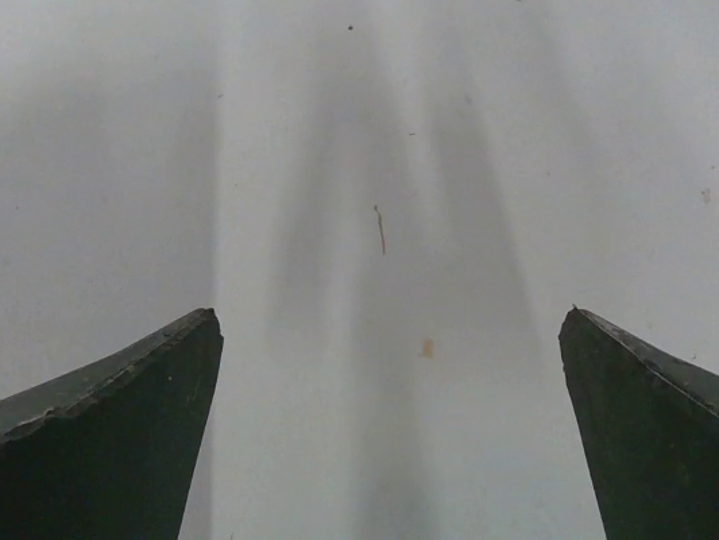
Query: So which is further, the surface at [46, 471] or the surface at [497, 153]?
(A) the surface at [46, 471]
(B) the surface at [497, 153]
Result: B
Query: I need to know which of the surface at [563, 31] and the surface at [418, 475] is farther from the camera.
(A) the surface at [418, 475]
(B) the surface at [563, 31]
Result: B
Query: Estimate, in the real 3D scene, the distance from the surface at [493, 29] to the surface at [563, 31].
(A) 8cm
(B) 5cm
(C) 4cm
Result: C
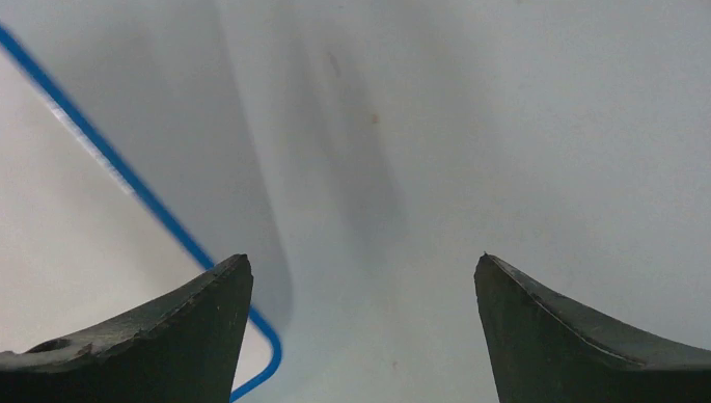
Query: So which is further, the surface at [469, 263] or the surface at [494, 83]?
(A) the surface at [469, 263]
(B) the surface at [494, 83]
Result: B
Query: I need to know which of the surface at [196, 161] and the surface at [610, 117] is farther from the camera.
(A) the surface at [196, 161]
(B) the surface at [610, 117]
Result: A
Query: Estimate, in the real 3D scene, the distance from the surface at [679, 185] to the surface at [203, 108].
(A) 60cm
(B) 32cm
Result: B
